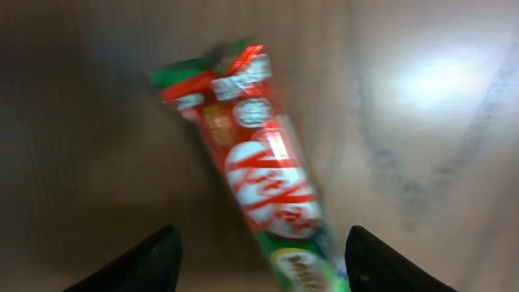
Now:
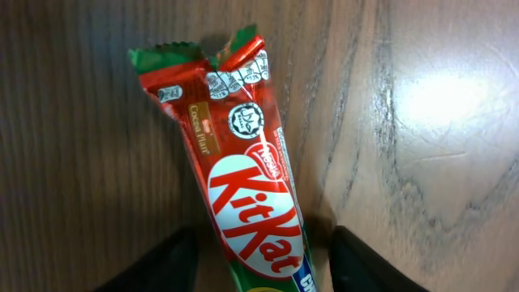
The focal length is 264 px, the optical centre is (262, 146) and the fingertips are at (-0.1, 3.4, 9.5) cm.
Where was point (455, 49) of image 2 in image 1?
[414, 41]
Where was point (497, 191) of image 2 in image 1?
[461, 156]
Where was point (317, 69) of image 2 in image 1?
[297, 63]
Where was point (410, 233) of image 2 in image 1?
[389, 196]
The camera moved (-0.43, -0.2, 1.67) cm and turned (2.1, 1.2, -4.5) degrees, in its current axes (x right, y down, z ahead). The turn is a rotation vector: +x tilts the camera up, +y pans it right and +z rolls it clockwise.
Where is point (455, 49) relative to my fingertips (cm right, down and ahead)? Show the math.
Same point in image 1: (414, 41)
Lens distortion: small
Without the rotation = (414, 41) rotated by (-2.1, -1.2, 4.5) degrees = (412, 65)
Shift in x = 412 - 455 = -43 px
Pixels from centre = 412 - 262 = 150 px
Depth = (focal length * move right - pixels from centre * move ahead) / shift = (264 * (-0.43) - 150 * 1.67) / (-43) = (-113.52 - 250.5) / (-43) = -364.02 / (-43) = 8.5 cm
Right of the camera = (x - centre x) * depth / focal length = (455 - 262) * 8.5 / 264 = 6.2 cm
Down from the camera = (y - centre y) * depth / focal length = (49 - 146) * 8.5 / 264 = -3.1 cm
Offset = (right, down, depth) - fingertips = (6.2, -3.1, 8.5) - (-0.1, 3.4, 9.5) = (6.3, -6.5, -1.0) cm
Between the fingers? no
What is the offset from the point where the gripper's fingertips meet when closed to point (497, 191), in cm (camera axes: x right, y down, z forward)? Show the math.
Same point in image 1: (461, 156)
Lens distortion: small
Without the rotation = (461, 156) rotated by (-2.1, -1.2, 4.5) degrees = (451, 181)
Shift in x = 451 - 497 = -46 px
Pixels from centre = 451 - 262 = 189 px
Depth = (focal length * move right - pixels from centre * move ahead) / shift = (264 * (-0.43) - 189 * 1.67) / (-46) = (-113.52 - 315.63) / (-46) = -429.15 / (-46) = 9.3 cm
Right of the camera = (x - centre x) * depth / focal length = (497 - 262) * 9.3 / 264 = 8.3 cm
Down from the camera = (y - centre y) * depth / focal length = (191 - 146) * 9.3 / 264 = 1.6 cm
Offset = (right, down, depth) - fingertips = (8.3, 1.6, 9.3) - (-0.1, 3.4, 9.5) = (8.4, -1.8, -0.2) cm
Between the fingers? no
